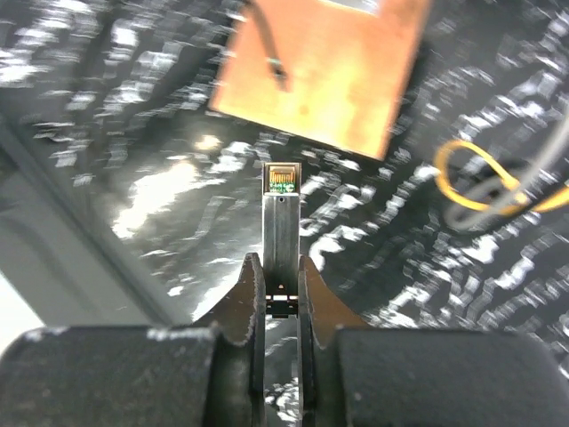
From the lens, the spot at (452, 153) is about 0.453m away.
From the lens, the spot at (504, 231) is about 0.453m away.
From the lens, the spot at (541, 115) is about 0.451m away.
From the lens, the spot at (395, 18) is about 0.439m away.
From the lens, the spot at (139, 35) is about 0.456m away.
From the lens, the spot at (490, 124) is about 0.452m away.
